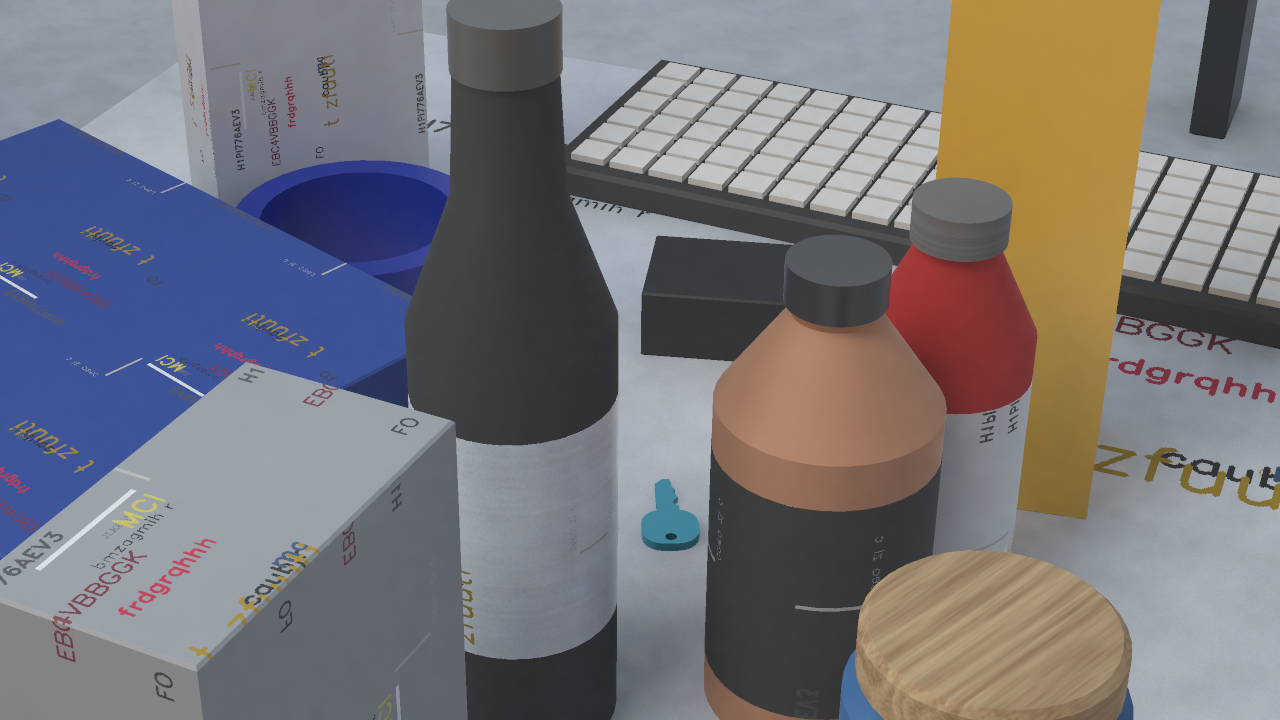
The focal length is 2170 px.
How far does the camera sit from the bottle located at [814, 484]?
About 60.7 centimeters.
Tell me how far it is between the spot at [212, 470] and the bottle located at [814, 484].
They're about 18.1 centimeters apart.
Distance of the box located at [709, 296] relative to the key located at [669, 522]?
Close to 11.8 centimeters.
